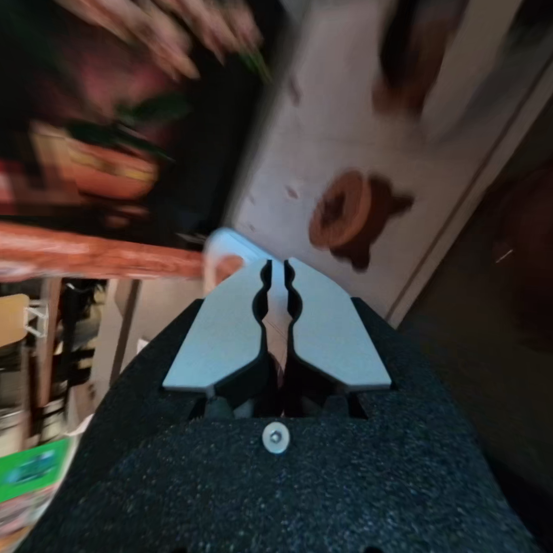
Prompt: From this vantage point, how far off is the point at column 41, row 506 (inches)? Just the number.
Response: 21.7

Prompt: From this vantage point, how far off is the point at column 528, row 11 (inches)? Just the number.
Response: 2.6

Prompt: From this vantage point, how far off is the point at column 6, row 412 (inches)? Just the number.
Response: 151.2

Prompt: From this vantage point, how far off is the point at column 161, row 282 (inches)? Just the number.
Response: 13.7

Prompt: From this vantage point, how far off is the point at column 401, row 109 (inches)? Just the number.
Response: 5.3

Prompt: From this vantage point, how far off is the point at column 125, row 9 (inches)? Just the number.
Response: 5.6

